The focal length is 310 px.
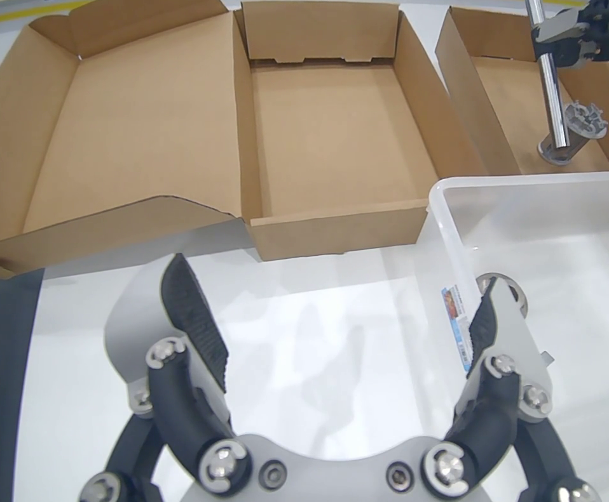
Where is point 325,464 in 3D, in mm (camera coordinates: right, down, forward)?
(4, 42, 57)

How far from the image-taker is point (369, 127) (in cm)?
36.8

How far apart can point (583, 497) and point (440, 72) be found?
19.93 inches

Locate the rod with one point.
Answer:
(546, 61)

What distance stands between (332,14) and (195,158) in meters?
0.274

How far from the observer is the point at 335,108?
0.381 m

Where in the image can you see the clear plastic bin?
(556, 178)

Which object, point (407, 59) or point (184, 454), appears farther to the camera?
point (407, 59)

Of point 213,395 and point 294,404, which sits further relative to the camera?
point 294,404

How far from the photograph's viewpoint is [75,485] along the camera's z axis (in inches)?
8.09

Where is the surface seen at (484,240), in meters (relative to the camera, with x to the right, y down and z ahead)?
(0.180, -0.011, 0.294)

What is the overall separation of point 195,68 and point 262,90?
0.310 ft

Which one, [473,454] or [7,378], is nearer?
[473,454]

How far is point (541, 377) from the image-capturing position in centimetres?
7.6

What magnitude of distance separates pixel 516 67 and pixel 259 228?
0.490 meters

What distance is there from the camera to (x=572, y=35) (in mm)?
251

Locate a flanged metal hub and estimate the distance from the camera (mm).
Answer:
(584, 119), 308 mm

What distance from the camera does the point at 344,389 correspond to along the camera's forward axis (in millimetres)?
237

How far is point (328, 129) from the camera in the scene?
363 mm

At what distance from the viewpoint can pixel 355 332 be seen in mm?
258
